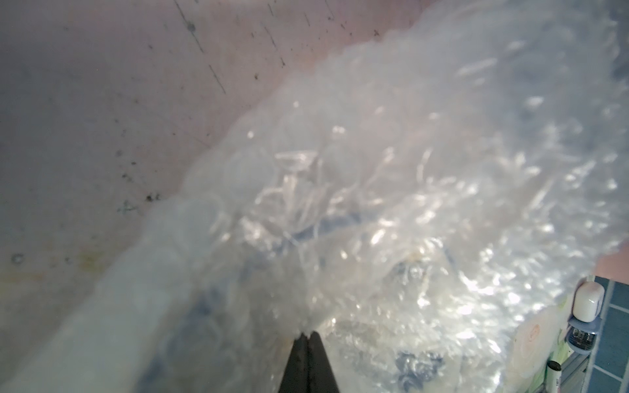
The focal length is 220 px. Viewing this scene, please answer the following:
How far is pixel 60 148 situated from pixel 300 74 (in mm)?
86

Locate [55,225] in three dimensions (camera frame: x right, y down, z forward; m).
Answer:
(-0.081, 0.005, 0.070)

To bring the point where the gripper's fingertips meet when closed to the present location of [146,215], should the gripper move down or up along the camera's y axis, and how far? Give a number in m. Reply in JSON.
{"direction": "up", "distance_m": 0.048}

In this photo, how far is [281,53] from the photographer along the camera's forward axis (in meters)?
0.091

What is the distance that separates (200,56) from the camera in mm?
79

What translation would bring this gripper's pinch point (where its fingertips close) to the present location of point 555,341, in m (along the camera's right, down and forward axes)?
(0.392, 0.145, 0.251)

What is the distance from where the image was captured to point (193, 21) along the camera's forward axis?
77 mm

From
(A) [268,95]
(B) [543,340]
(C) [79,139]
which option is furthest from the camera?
(B) [543,340]

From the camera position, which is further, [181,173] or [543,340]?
[543,340]

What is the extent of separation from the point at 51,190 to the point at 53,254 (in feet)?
0.065

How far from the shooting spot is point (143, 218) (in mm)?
80

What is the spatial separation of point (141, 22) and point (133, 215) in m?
0.060

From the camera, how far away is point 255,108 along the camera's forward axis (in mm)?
90

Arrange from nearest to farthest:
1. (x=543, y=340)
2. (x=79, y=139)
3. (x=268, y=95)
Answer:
(x=79, y=139), (x=268, y=95), (x=543, y=340)

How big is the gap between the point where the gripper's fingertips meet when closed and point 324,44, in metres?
0.118

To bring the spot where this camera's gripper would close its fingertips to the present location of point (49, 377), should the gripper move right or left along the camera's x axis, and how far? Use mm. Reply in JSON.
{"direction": "left", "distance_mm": 90}

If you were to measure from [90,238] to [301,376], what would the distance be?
82 millimetres

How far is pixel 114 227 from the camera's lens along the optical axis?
0.077 meters

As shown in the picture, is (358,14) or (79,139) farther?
(358,14)

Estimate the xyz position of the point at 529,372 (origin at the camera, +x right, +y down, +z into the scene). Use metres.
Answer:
(0.325, 0.225, 0.322)

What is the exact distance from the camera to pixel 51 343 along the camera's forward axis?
0.075 m

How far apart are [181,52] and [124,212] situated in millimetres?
56

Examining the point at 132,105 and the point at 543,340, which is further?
the point at 543,340

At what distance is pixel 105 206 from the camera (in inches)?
2.95

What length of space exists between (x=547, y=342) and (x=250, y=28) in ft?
1.716

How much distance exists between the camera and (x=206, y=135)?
0.084m

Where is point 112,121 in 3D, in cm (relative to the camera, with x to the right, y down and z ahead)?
(-6.4, -2.7, 7.2)
